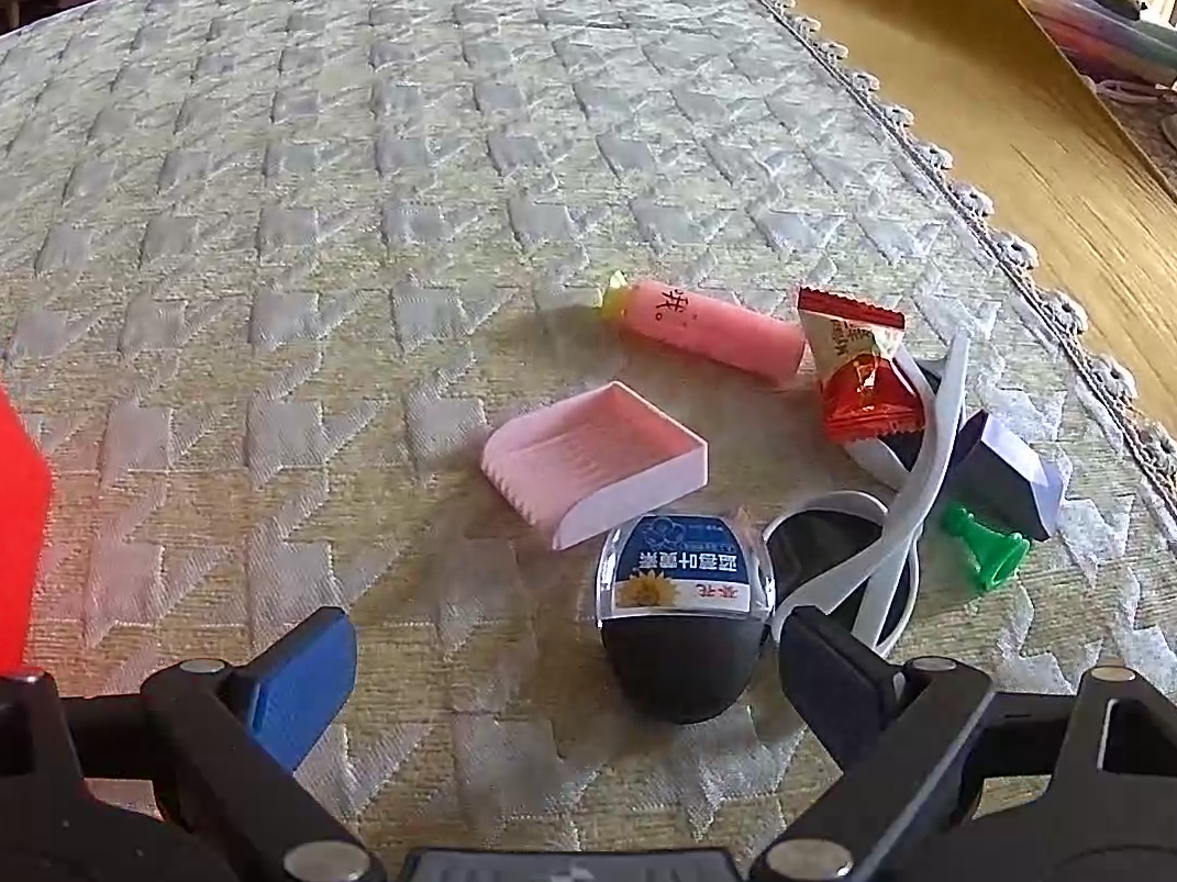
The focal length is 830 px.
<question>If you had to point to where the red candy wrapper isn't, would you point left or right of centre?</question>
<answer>left</answer>
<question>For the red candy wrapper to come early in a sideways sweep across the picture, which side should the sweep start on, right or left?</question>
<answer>right</answer>
